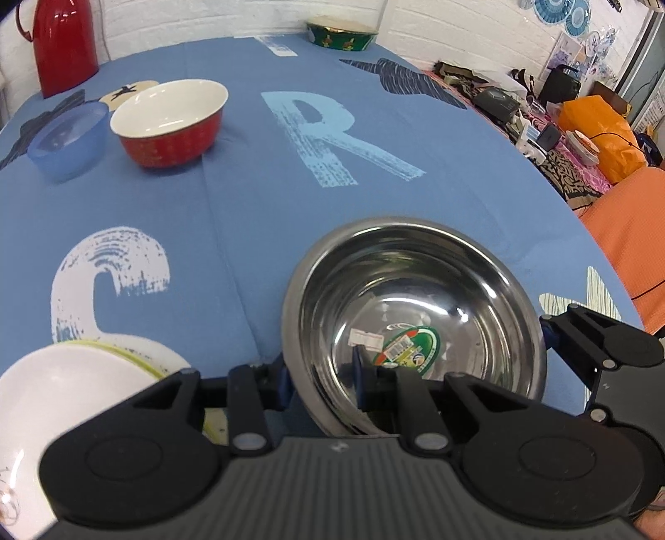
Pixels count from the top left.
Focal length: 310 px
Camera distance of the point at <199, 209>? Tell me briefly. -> The point at <199, 209> appears at a camera distance of 0.214 metres.
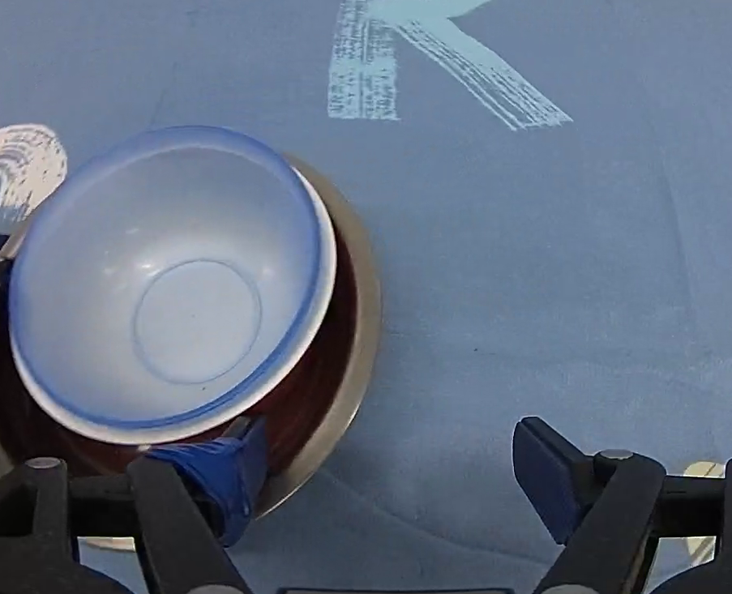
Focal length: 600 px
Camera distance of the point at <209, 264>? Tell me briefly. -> The point at <209, 264> appears at a camera distance of 0.188 metres.
